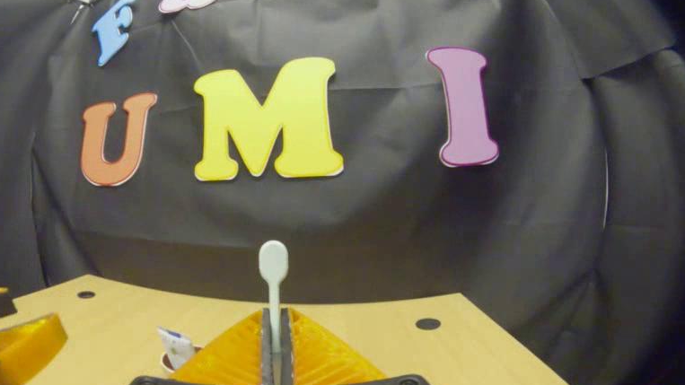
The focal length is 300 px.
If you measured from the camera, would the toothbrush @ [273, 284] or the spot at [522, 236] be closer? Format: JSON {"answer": "toothbrush @ [273, 284]"}
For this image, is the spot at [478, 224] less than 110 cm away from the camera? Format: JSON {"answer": true}
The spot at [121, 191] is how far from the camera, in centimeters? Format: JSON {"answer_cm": 64}
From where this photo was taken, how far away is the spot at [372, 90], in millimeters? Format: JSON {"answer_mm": 625}
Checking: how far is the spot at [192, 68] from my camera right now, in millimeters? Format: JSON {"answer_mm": 649}
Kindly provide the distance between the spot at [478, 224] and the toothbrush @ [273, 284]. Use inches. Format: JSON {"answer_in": 24}
